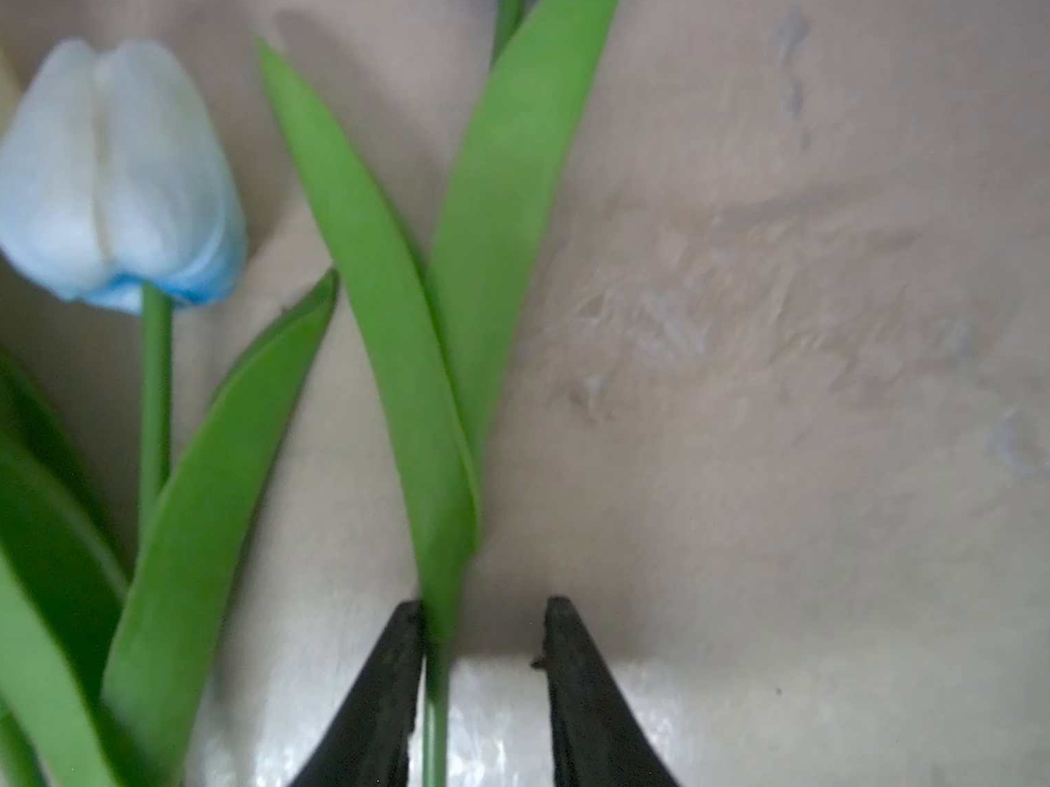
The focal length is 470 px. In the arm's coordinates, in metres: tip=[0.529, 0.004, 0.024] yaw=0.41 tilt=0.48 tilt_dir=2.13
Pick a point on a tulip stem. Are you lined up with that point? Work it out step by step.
Tulip stem: at (434, 705)
Where the gripper would land: (480, 621)
Offset right in the image ≈ -0.009 m
Offset up in the image ≈ -0.017 m
Image right, in the arm's axes = (cos(yaw), sin(yaw)) = (cos(0.41), sin(0.41)) = (0.917, 0.399)
Image up, in the arm's axes = (-sin(yaw), cos(yaw)) = (-0.399, 0.917)
Move = offset right × image right + offset up × image up = -0.009 × (0.917, 0.399) + (-0.017) × (-0.399, 0.917) = (-0.001, -0.019) m
New position = tip + move = (0.529, 0.004) + (-0.001, -0.019) = (0.528, -0.015) m
Distance to move = √((-0.001)² + (-0.019)²) = 0.019 m
Lined up (within 0.02 m)? 0.019 < 0.02, so yes
